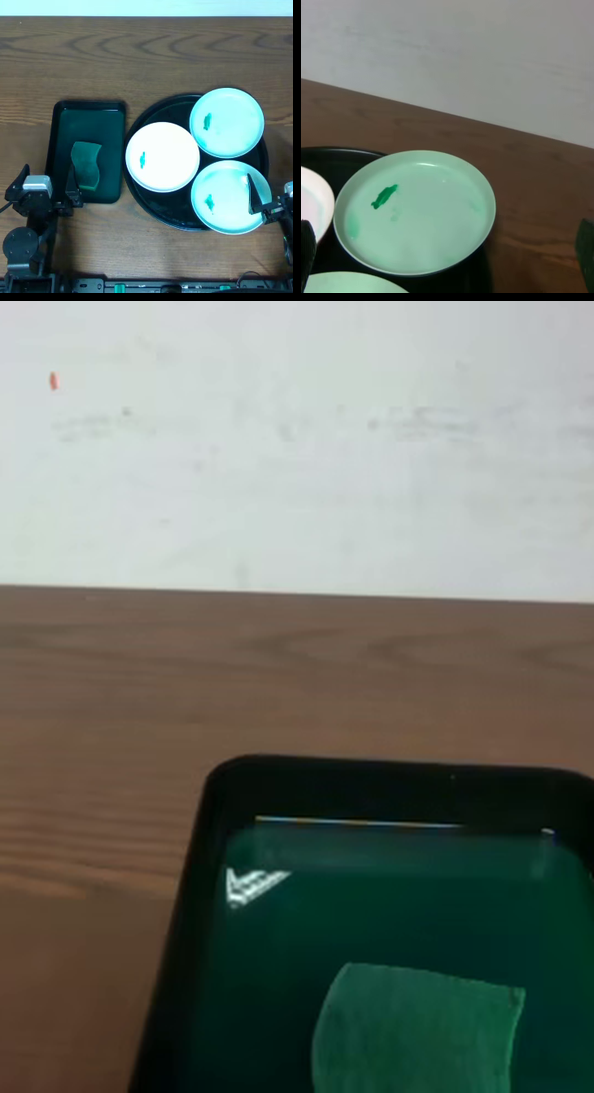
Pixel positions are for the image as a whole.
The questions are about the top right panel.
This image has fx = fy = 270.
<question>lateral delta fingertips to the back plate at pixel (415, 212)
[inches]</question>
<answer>1.3 in left</answer>
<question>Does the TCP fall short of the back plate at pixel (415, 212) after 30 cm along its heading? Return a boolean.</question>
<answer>False</answer>
